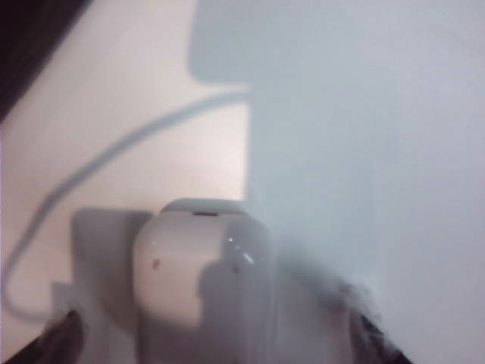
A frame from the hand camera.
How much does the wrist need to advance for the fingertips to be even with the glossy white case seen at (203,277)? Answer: 0.6 cm
